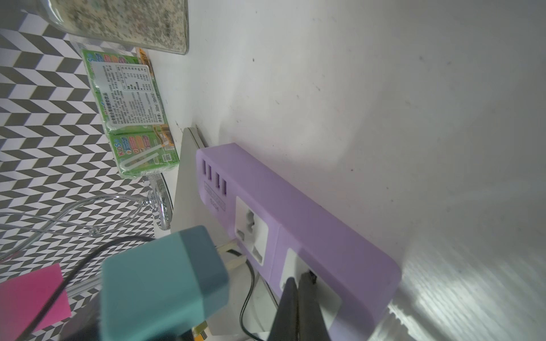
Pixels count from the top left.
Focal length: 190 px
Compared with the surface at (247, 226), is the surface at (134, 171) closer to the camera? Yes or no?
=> no
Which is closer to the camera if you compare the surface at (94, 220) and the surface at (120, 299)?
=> the surface at (120, 299)
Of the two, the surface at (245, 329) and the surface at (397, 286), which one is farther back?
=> the surface at (245, 329)
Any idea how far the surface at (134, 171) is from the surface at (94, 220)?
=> ~51.2 centimeters
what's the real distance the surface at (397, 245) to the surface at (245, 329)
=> ~19.1 centimeters
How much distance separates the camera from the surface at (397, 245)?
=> ~8.7 centimeters
